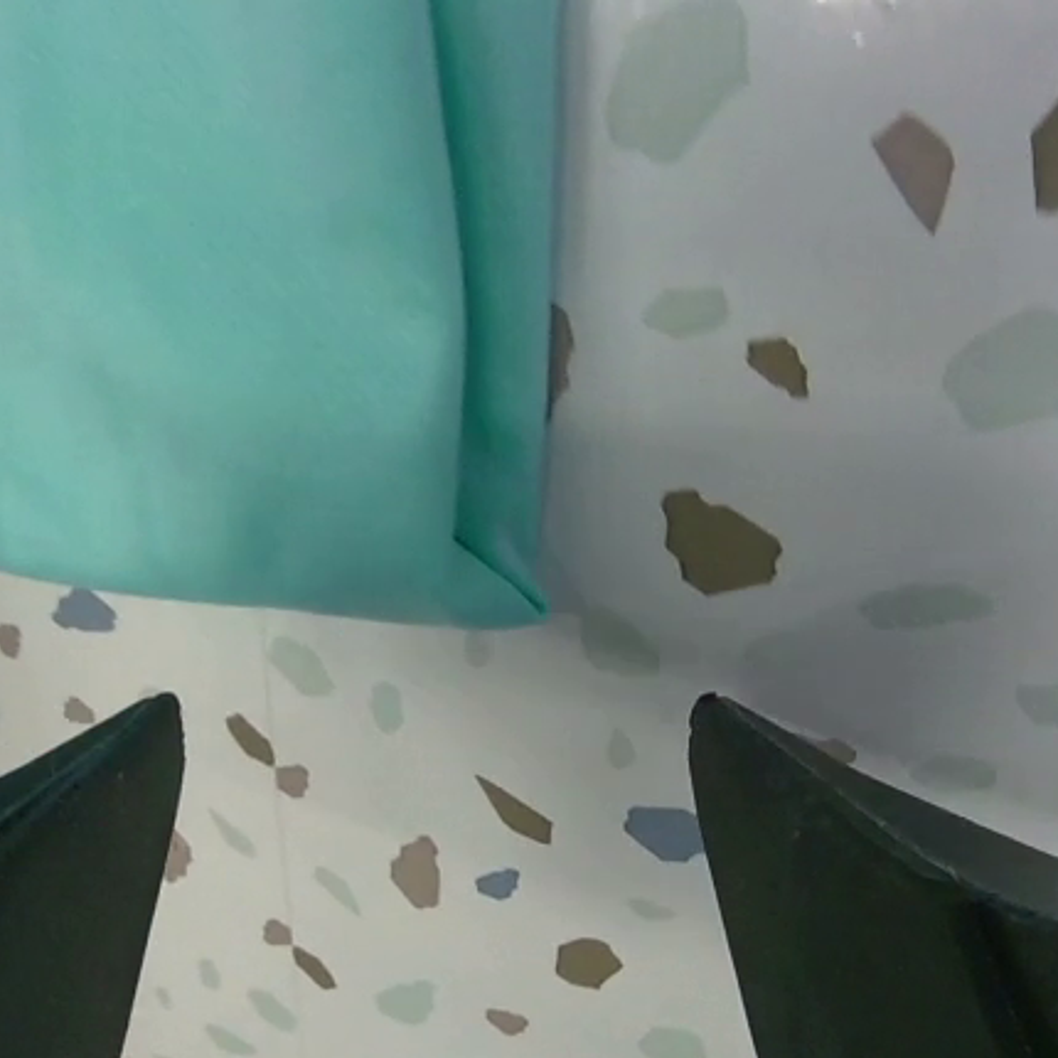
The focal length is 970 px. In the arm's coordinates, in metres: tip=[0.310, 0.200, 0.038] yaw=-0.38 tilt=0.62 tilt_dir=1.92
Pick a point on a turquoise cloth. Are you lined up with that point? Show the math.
Turquoise cloth: pixel (146, 296)
Where the gripper would land if lowered vertically: (503, 647)
Error right in the image ≈ -0.054 m
Error up in the image ≈ 0.059 m
Image right, in the arm's axes = (cos(yaw), sin(yaw)) = (cos(-0.38), sin(-0.38)) = (0.929, -0.371)
Image up, in the arm's axes = (-sin(yaw), cos(yaw)) = (0.371, 0.929)
Move = error right × image right + error up × image up = -0.054 × (0.929, -0.371) + 0.059 × (0.371, 0.929) = (-0.028, 0.075) m
Goal = tip + move = (0.310, 0.200) + (-0.028, 0.075) = (0.282, 0.275) m
Length of the move = √((-0.028)² + 0.075²) = 0.080 m
Lined up (within 0.02 m)? 0.080 ≥ 0.02, so no
